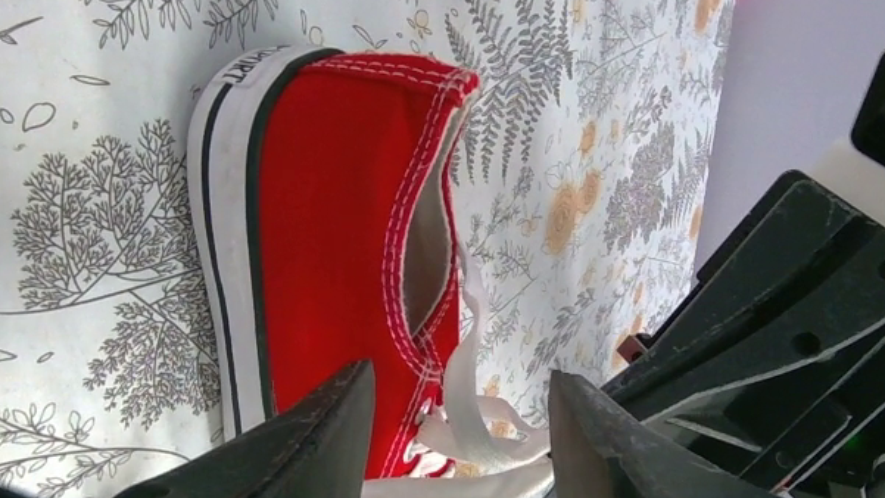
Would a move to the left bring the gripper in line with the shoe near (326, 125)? Yep.
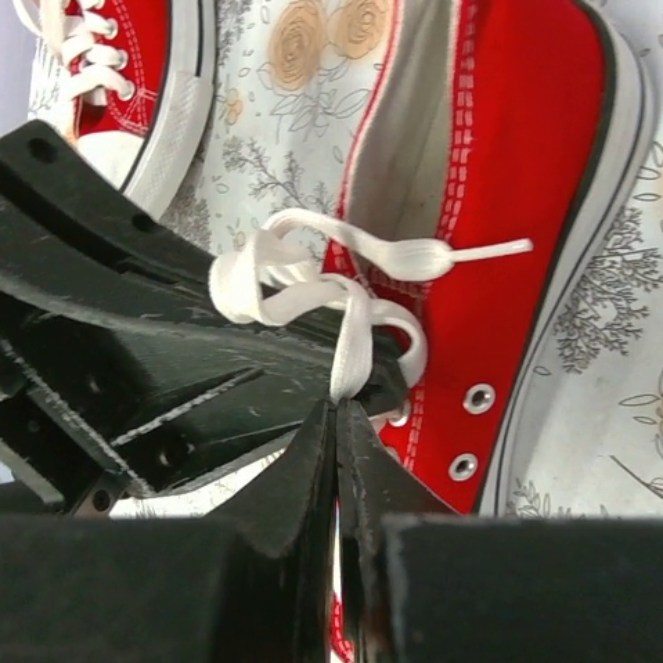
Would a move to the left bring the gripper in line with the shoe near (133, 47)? Yep.
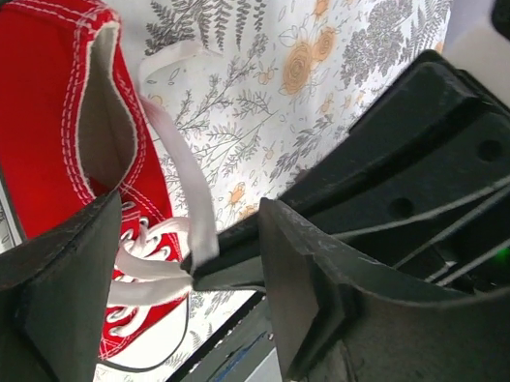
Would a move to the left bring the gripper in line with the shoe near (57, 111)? Yep.
